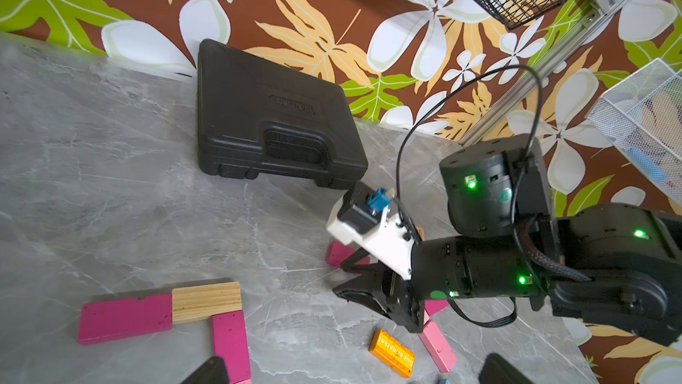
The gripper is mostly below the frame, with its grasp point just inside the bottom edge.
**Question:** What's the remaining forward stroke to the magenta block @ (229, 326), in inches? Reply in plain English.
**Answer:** To be level with the magenta block @ (229, 326), the gripper must still advance 4.8 inches.

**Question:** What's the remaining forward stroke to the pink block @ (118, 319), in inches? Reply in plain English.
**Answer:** To be level with the pink block @ (118, 319), the gripper must still advance 3.8 inches.

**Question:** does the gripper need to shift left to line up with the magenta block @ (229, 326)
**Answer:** yes

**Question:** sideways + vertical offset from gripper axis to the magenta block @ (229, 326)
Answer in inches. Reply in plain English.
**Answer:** Aligning the claw with the magenta block @ (229, 326) in gripper coordinates takes 4.7 inches to the left and 4.3 inches down.

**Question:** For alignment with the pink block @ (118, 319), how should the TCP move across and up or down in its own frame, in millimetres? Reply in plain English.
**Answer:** In the end effector's frame, pointing the fingers straight at the pink block @ (118, 319) calls for a shift of 195 millimetres to the left and 76 millimetres down.

